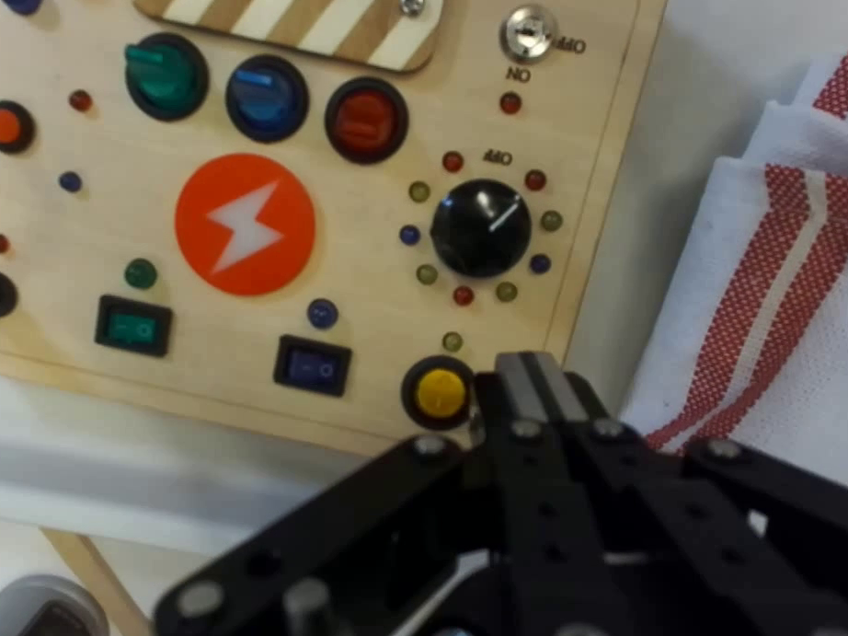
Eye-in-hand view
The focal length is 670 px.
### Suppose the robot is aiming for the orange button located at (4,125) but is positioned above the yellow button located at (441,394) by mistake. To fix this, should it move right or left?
Left

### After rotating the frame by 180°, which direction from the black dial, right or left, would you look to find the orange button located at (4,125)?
Right

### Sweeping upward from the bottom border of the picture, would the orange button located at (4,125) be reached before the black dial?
No

